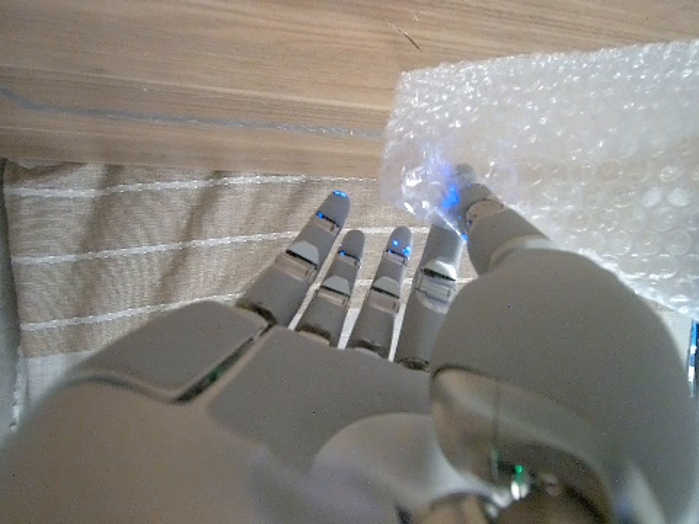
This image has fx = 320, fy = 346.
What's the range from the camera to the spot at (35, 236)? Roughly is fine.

about 65cm

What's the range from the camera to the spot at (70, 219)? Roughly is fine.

about 65cm

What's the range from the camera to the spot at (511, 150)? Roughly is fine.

about 13cm

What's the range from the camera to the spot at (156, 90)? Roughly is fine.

about 35cm

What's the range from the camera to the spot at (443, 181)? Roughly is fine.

about 13cm

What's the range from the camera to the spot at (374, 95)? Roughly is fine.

about 33cm

